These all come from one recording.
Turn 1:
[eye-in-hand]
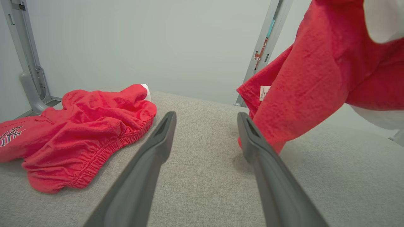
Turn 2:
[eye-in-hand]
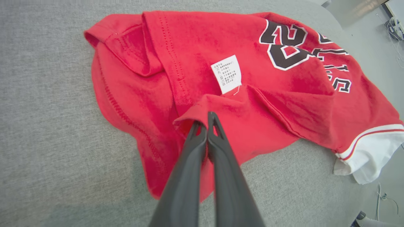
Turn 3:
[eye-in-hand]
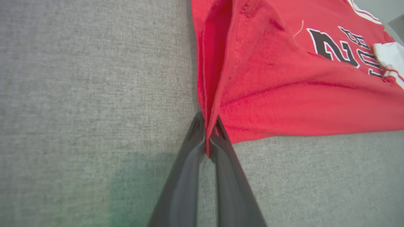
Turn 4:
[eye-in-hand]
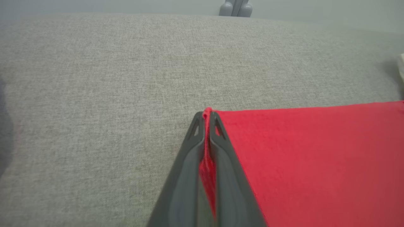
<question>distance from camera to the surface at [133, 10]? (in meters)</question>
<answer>0.440 m.</answer>
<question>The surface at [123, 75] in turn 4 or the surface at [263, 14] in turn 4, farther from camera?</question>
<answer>The surface at [263, 14] in turn 4.</answer>
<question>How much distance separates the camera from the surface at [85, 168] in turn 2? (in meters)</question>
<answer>0.115 m.</answer>
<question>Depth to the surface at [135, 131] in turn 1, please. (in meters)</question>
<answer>0.241 m.</answer>
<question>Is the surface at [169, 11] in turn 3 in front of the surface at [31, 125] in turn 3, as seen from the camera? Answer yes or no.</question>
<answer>No.</answer>
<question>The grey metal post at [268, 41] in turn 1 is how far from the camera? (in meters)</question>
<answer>0.643 m.</answer>
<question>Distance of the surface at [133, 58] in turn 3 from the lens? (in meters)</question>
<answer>0.095 m.</answer>
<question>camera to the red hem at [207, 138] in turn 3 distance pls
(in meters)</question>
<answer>0.083 m.</answer>
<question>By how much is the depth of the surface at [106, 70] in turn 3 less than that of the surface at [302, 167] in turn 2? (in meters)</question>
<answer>0.114 m.</answer>
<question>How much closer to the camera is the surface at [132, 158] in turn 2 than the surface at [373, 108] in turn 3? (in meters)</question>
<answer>0.030 m.</answer>
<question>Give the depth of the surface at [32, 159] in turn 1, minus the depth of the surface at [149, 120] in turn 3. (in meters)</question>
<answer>0.069 m.</answer>
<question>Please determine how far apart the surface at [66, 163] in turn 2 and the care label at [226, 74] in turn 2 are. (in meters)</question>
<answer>0.154 m.</answer>
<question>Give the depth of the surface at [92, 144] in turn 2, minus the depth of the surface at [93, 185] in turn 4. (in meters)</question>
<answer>0.027 m.</answer>
